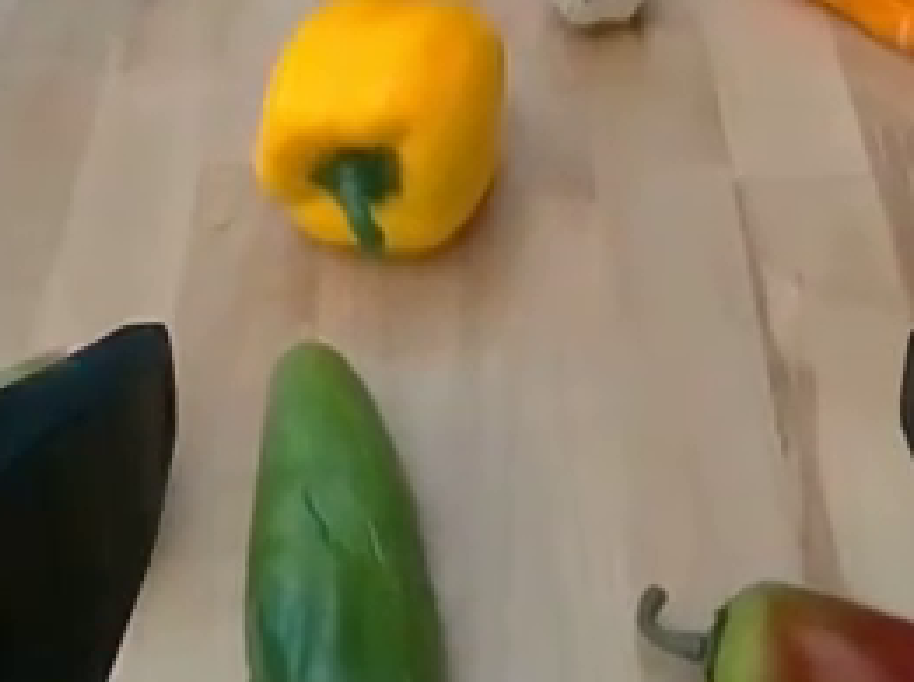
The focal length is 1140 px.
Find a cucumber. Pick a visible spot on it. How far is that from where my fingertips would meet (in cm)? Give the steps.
Where the fingertips would meet: pixel (545, 399), depth: about 11.0 cm
Cucumber: pixel (344, 606), depth: about 26.9 cm
Forward = object depth - fingertip depth = 26.9 - 11.0 = 15.9 cm
Right of the fingertips: about -3.3 cm
Down from the fingertips: about 7.7 cm
Straight-line distance = sqrt(forward^2 + right^2 + down^2) = sqrt(15.9^2 + (-3.3)^2 + 7.7^2) = 18.0 cm
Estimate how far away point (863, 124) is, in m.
0.40
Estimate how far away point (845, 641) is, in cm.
26.1
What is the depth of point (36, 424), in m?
0.08
